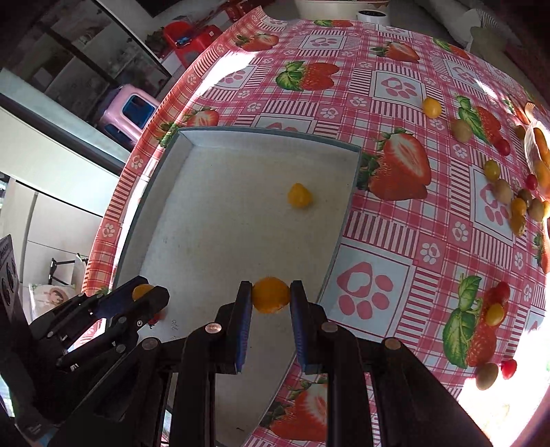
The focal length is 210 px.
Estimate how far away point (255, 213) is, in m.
0.19
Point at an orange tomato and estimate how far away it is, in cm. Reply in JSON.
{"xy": [271, 295], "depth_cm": 11.1}
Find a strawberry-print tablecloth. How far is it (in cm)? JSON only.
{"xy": [388, 89], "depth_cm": 18.1}
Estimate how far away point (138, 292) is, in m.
0.14
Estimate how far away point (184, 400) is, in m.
0.04
